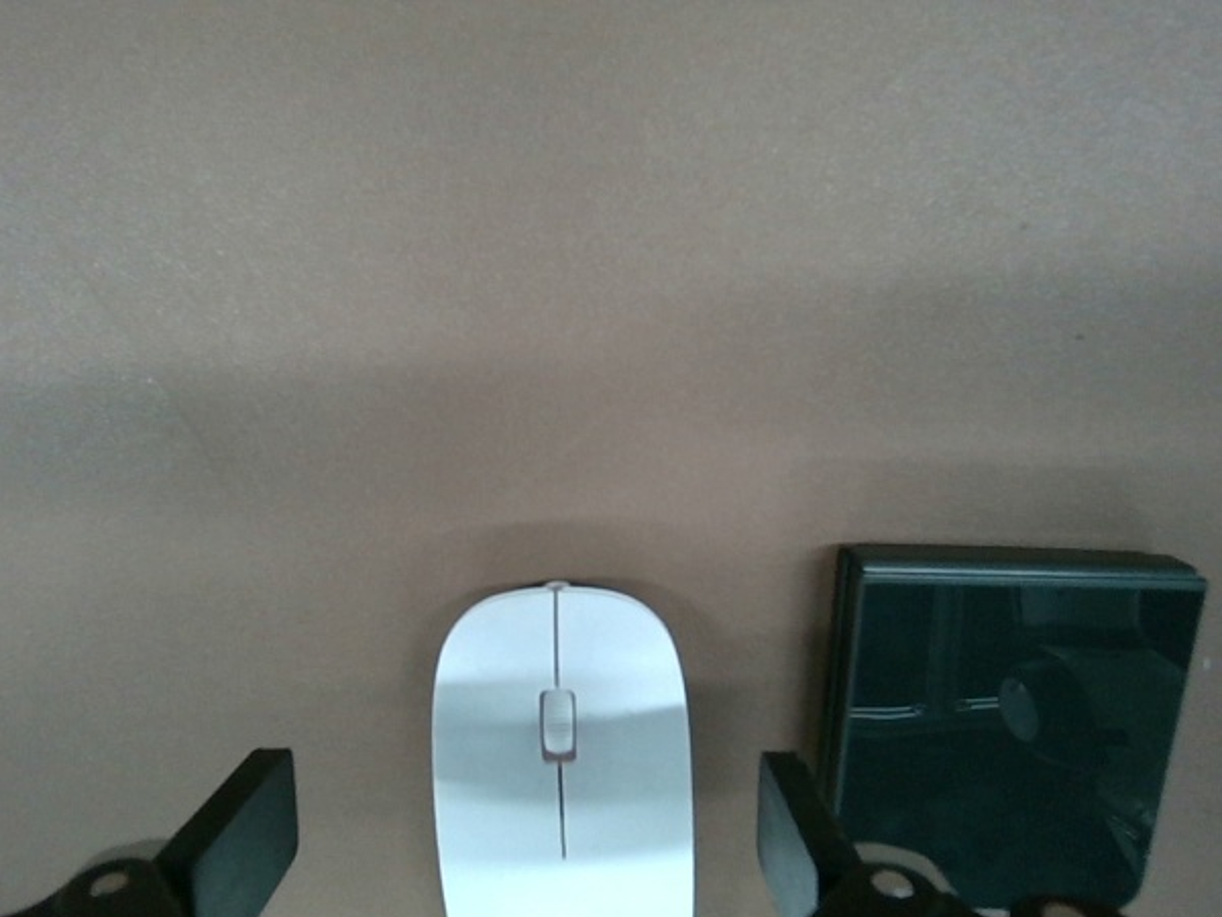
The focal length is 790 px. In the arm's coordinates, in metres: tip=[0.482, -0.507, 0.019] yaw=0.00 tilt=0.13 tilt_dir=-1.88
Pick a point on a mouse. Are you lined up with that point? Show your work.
Mouse: at (559, 724)
Spot straight below the gripper: (530, 777)
Offset right in the picture ≈ 0.007 m
Offset up in the picture ≈ 0.012 m
Picture right, in the arm's axes = (cos(yaw), sin(yaw)) = (cos(0.00), sin(0.00)) = (1.000, 0.000)
Picture up, in the arm's axes = (-sin(yaw), cos(yaw)) = (0.000, 1.000)
Move = offset right × picture right + offset up × picture up = 0.007 × (1.000, 0.000) + 0.012 × (0.000, 1.000) = (0.007, 0.012) m
New position = tip + move = (0.482, -0.507) + (0.007, 0.012) = (0.489, -0.495) m
Distance to move = √(0.007² + 0.012²) = 0.014 m
Lined up (within 0.02 m)? 0.014 < 0.02, so yes
